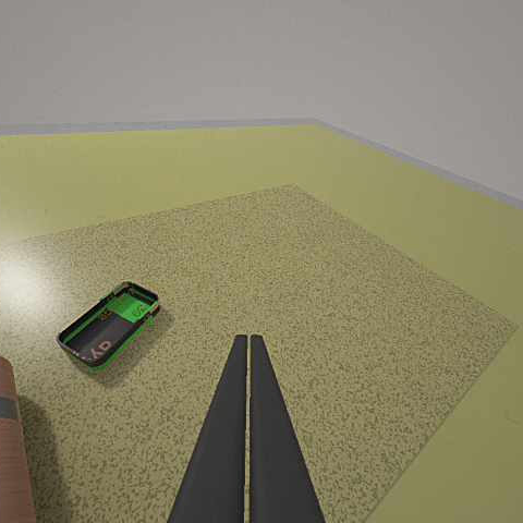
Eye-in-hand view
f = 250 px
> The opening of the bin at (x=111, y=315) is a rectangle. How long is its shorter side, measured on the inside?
4.2 cm
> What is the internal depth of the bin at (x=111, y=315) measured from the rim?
1.3 cm
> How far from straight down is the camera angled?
49°
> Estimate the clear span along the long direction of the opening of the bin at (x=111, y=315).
7.2 cm
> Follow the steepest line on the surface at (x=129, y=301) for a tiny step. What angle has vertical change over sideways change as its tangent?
0°
